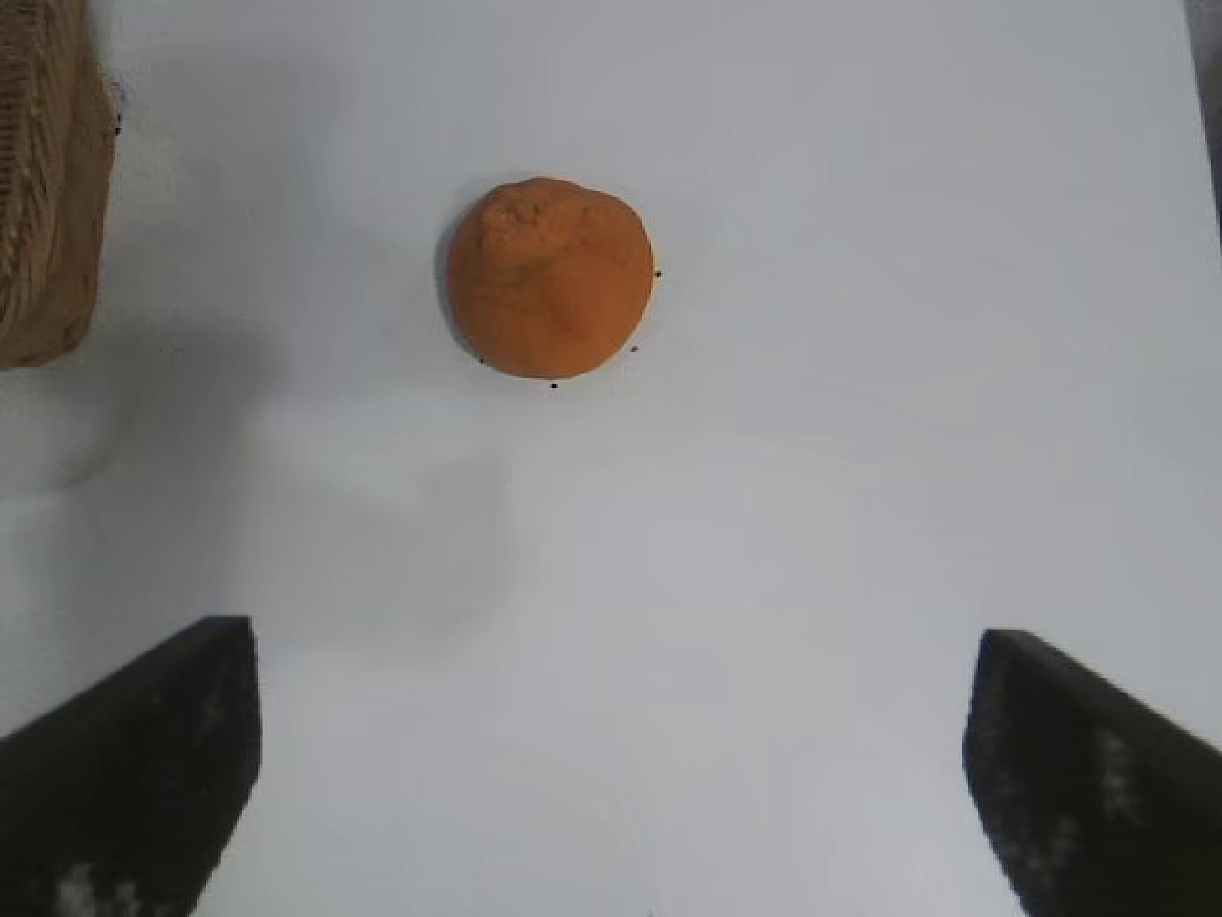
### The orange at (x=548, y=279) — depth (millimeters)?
Around 379 mm.

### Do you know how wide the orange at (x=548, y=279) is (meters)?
Approximately 0.089 m.

